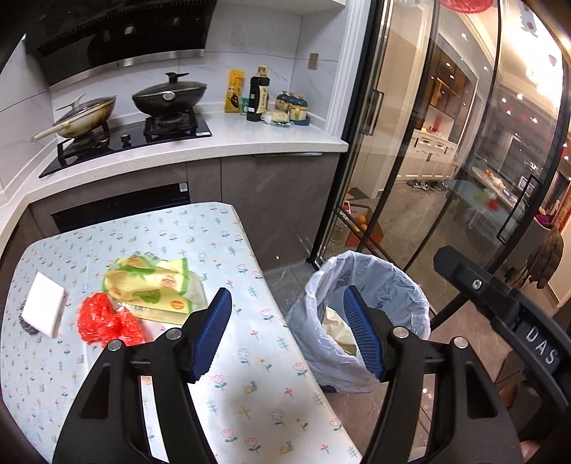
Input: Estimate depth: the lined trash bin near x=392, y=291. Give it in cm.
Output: 44.5 centimeters
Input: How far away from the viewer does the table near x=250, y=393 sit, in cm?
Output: 22.5 centimeters
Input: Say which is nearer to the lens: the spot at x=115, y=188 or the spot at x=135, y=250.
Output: The spot at x=135, y=250
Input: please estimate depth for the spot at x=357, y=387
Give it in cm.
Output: 30.4 centimeters
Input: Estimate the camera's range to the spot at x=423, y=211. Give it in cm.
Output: 66.9 centimeters
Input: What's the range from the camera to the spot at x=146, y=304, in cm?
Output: 26.9 centimeters
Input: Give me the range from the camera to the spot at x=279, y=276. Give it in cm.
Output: 130.0 centimeters
